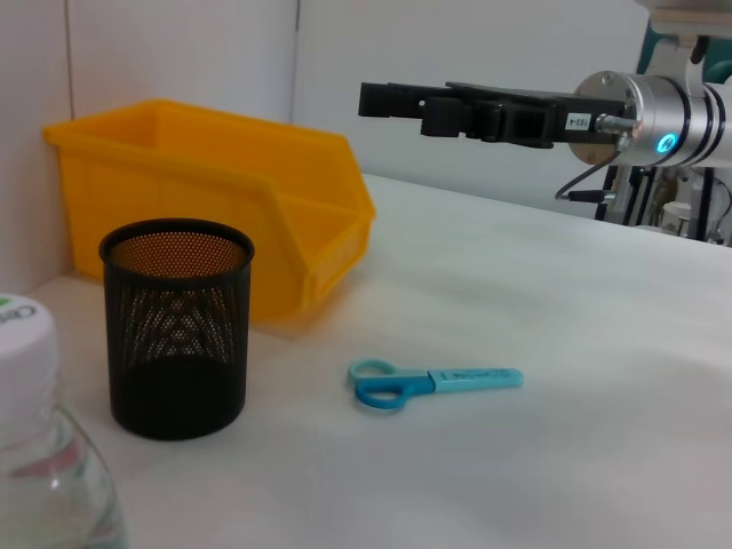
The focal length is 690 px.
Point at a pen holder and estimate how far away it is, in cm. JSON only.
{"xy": [177, 331], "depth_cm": 37.2}
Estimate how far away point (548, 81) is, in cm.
80.7
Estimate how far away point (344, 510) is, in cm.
36.0
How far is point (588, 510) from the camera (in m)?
0.377
